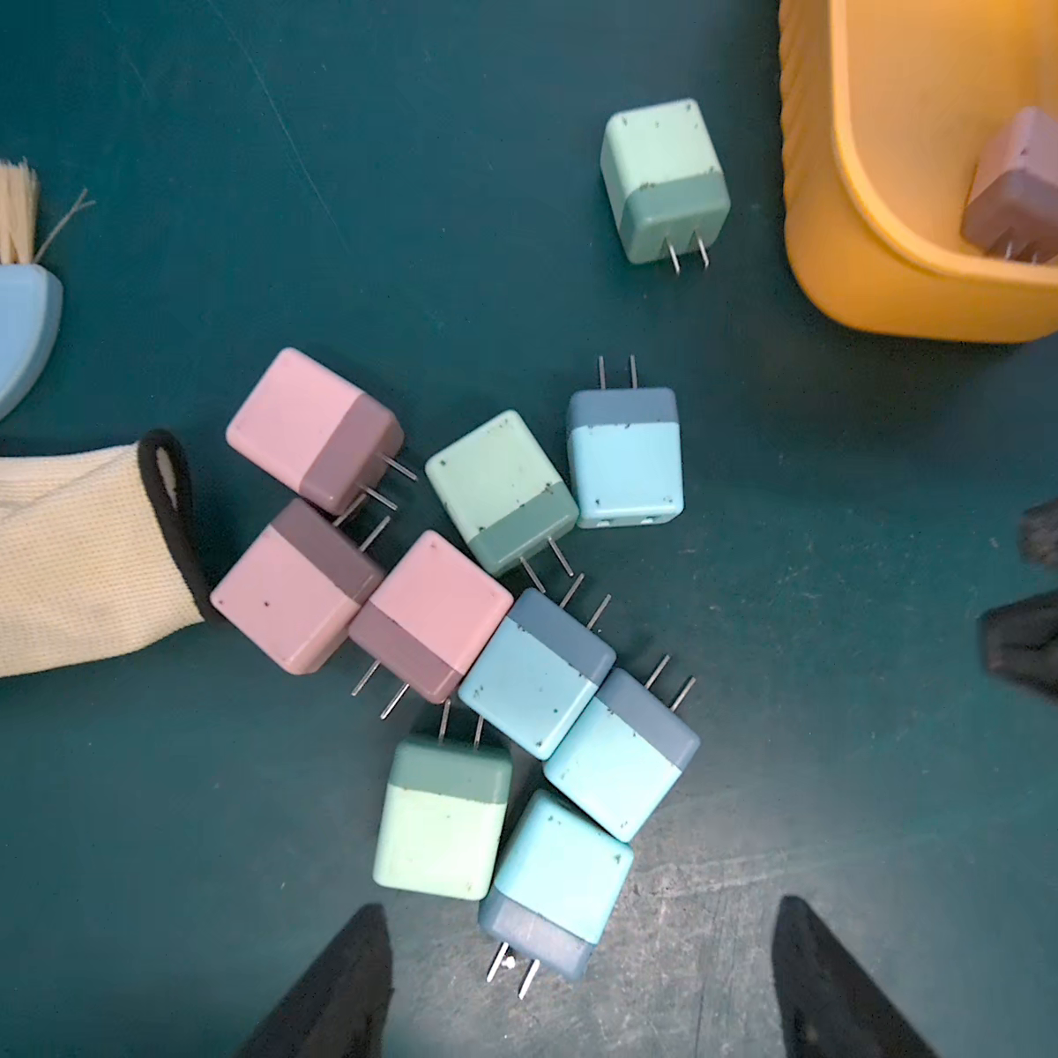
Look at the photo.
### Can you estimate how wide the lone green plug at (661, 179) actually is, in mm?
Around 45 millimeters, I'd say.

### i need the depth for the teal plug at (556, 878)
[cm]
Depth: 20.5 centimeters.

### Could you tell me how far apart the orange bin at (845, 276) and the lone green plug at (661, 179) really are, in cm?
Estimated: 7.9 centimeters.

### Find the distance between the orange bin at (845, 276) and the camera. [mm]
225 millimeters from the camera.

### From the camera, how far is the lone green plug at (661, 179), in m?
I'd say 0.228 meters.

